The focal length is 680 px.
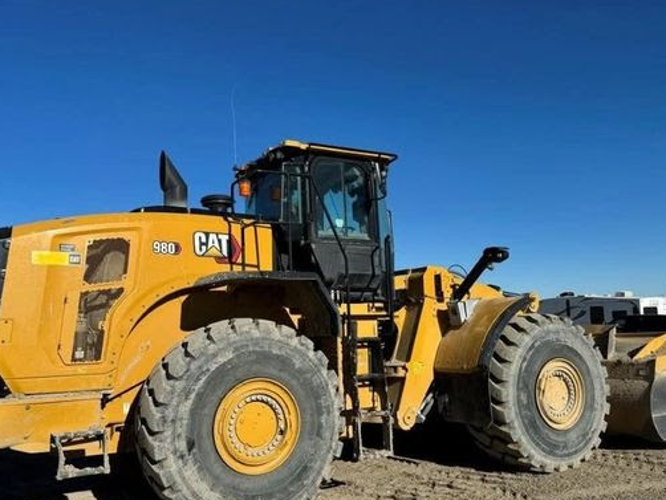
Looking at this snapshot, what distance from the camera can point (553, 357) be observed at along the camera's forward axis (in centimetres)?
676

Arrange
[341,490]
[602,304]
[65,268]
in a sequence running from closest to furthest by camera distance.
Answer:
[65,268]
[341,490]
[602,304]

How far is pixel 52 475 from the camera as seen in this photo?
23.3 feet

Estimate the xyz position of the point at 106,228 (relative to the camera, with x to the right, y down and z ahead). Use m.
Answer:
(-1.74, -0.16, 5.25)

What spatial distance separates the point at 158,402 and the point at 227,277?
108 centimetres

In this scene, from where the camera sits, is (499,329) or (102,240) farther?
(499,329)

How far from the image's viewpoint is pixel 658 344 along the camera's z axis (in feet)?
25.6

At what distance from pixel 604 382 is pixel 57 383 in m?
5.24

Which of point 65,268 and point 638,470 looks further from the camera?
point 638,470

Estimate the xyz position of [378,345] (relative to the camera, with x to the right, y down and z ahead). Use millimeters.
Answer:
(434, 910, 6464)

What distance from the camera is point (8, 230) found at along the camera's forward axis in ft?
16.8

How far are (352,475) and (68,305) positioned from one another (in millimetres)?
3143

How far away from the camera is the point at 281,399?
518 centimetres

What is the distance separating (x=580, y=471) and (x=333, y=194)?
3550 millimetres

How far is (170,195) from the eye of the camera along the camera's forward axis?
20.0ft

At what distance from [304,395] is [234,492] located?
883 millimetres

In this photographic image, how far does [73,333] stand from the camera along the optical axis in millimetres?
5000

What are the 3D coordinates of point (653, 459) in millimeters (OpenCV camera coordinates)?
(3216, 2106, 6809)

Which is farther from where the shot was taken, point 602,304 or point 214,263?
point 602,304

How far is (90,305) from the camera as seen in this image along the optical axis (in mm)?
5094

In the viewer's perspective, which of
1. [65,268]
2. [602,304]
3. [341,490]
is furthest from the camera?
[602,304]

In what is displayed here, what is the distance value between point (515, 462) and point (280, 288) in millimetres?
2808

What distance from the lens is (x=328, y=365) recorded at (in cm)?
584
